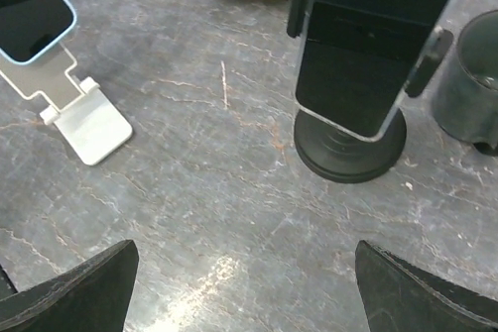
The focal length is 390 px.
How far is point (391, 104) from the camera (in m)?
0.251
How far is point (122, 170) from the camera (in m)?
0.426
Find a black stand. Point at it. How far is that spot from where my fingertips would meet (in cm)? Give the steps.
Where the fingertips would meet: pixel (245, 251), depth ≈ 14.9 cm
Black stand: pixel (338, 157), depth ≈ 37.5 cm
Ahead = object depth - fingertip depth = 37.5 - 14.9 = 22.6 cm
Right of the fingertips ≈ 8.7 cm
Down from the fingertips ≈ -5.9 cm
Total distance = √(ahead² + right² + down²) = √(22.6² + 8.7² + (-5.9)²) = 24.9 cm
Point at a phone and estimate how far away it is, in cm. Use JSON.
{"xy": [376, 8], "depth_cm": 20.7}
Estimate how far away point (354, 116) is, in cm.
27.7
